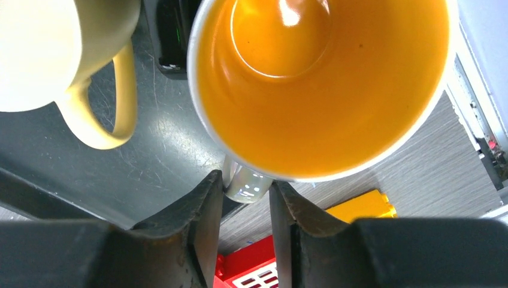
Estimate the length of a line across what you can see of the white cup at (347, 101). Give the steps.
True size ≈ 8.7 cm
Opposite edges: (193, 101), (437, 101)
Size in the image = 437 - 193 = 244 px
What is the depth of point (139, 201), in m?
0.277
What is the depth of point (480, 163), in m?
0.263
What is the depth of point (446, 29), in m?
0.084
